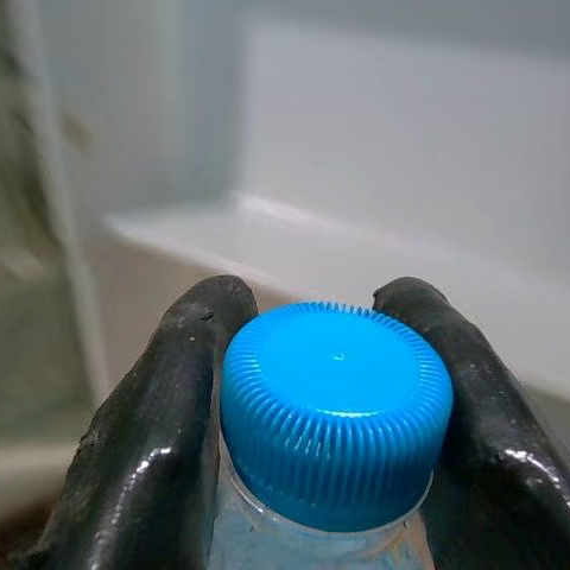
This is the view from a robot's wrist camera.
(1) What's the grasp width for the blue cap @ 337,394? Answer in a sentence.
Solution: The blue cap @ 337,394 is roughly 3.0 cm across.
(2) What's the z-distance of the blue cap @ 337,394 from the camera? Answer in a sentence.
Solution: The blue cap @ 337,394 has a depth from the camera of 6.3 cm.
